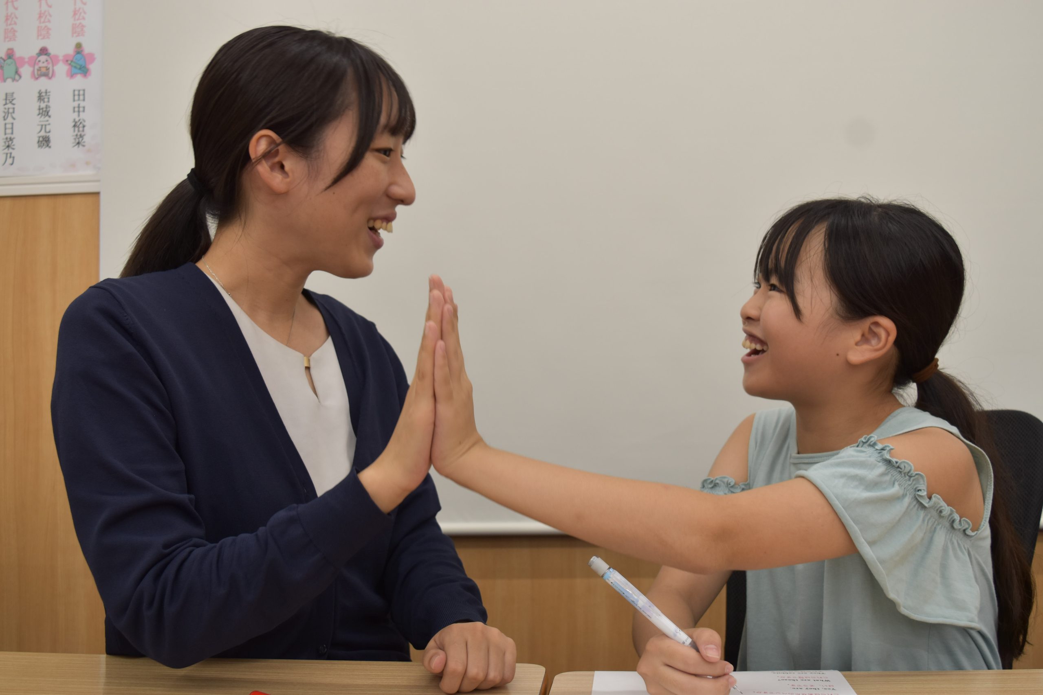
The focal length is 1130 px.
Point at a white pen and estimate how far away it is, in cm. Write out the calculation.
Position in the image: (641, 601)
Endpoints: (590, 559), (698, 650)
Span in pixels = √((698 − 590)² + (650 − 559)²) = 141 px
True span ≈ 11.6 cm
Depth = focal length × true span / span in pixels = 1130 × 11.6 / 141 = 93.0 cm
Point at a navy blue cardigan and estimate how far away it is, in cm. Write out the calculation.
Position in the image: (236, 489)
Endpoints: (64, 323), (408, 654)
Span in pixels = √((408 − 64)² + (654 − 323)²) = 477 px
True span ≈ 44.0 cm
Depth = focal length × true span / span in pixels = 1130 × 44.0 / 477 = 104.2 cm
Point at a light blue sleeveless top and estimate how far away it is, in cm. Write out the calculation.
Position in the image: (887, 571)
Endpoints: (756, 415), (952, 667)
Span in pixels = √((952 − 756)² + (667 − 415)²) = 319 px
True span ≈ 30.7 cm
Depth = focal length × true span / span in pixels = 1130 × 30.7 / 319 = 108.7 cm
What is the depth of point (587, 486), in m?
0.99
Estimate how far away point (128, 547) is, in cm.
95.4
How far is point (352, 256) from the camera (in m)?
1.20
